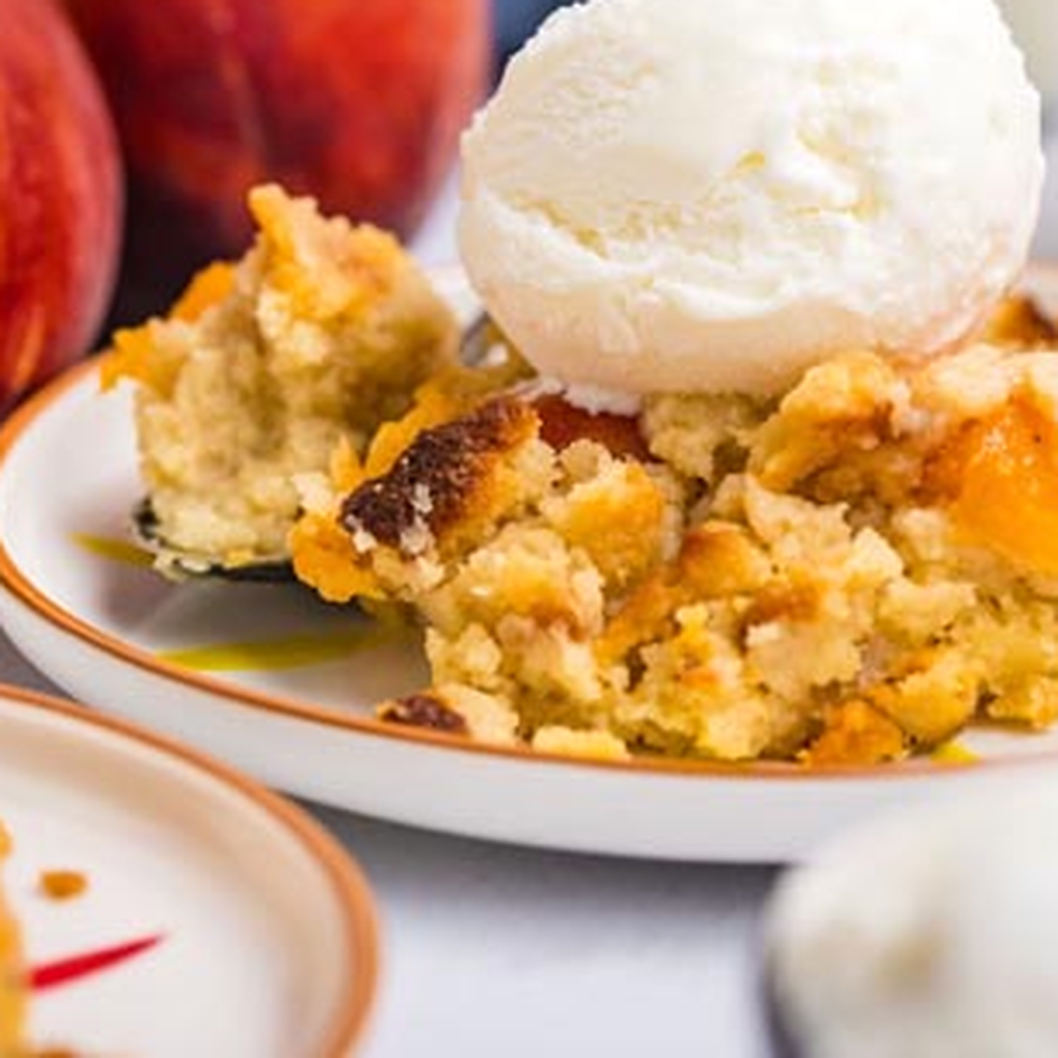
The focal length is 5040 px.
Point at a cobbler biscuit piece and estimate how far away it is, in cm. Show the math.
Position in the image: (278, 378)
Endpoints: (157, 530), (388, 236)
Size in the image = sqrt((388 - 157)^2 + (530 - 236)^2) = 374 px
Physical size: about 3.9 cm
Distance from the camera = focal length * physical size / size in the image = 5040 * 3.9 / 374 = 52.6 cm
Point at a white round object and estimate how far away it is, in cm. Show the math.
Position in the image: (752, 153)
Endpoints: (468, 257), (1021, 63)
Size in the image = sqrt((1021 - 468)^2 + (257 - 63)^2) = 586 px
Physical size: about 5.9 cm
Distance from the camera = focal length * physical size / size in the image = 5040 * 5.9 / 586 = 50.7 cm
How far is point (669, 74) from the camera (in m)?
0.503
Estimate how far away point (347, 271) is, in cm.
53.6
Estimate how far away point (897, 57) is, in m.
0.505
